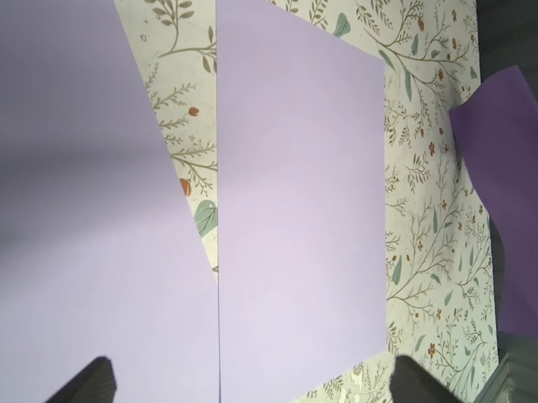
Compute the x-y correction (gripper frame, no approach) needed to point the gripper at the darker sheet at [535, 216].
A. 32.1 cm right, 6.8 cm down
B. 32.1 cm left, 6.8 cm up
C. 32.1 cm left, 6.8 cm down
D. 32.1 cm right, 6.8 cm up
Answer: A.
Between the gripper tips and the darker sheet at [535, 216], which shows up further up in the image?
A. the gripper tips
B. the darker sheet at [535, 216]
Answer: B.
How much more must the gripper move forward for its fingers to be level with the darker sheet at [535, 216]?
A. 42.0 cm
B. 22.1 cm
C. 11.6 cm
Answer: B.
